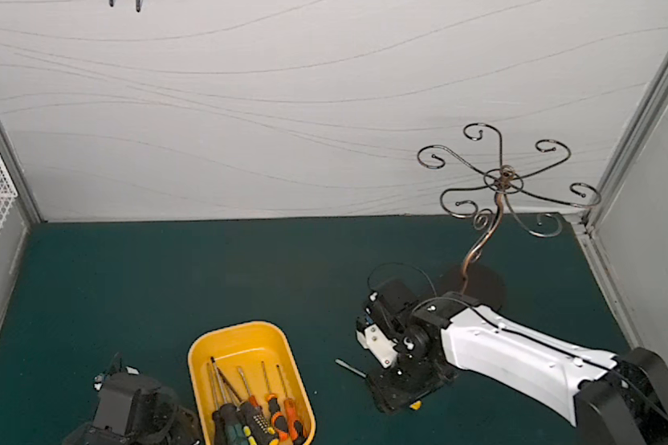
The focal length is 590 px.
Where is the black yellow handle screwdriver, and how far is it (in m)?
(221, 414), 0.920 m
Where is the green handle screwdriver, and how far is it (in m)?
(230, 420), 0.909 m
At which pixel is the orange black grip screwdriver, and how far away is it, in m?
(295, 430), 0.906 m
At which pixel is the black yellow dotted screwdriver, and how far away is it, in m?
(260, 426), 0.890 m
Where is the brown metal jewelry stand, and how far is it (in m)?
(476, 206), 0.788 m
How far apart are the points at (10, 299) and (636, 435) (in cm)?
103.4
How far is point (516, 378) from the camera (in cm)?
58.9
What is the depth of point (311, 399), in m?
0.916
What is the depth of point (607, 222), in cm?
123.7
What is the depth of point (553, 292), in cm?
109.6
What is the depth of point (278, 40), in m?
0.967
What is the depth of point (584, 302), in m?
1.108
